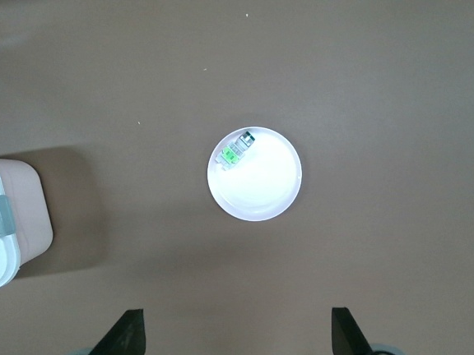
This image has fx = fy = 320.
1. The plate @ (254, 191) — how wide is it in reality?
Roughly 18.5 centimetres.
